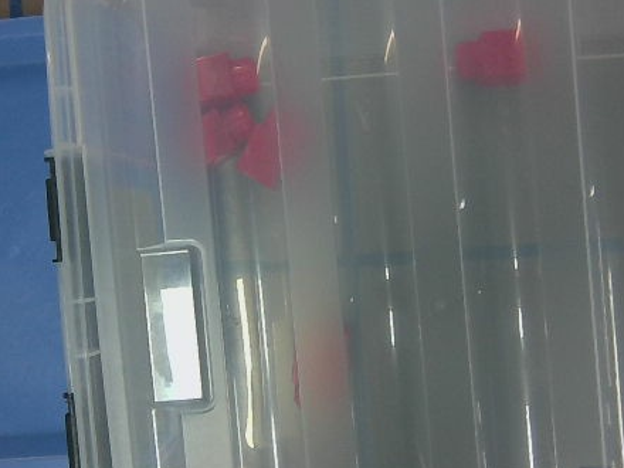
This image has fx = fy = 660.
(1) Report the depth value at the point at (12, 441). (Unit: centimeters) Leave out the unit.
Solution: 50.3
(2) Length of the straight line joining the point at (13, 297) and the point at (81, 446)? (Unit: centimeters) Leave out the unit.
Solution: 22.6
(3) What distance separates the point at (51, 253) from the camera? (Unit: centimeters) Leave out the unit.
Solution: 50.7
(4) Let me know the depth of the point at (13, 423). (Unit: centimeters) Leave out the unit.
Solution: 50.8
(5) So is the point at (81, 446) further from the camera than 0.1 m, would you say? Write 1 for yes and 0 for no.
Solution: 1
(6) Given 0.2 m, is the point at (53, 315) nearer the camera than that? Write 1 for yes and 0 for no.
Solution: 0
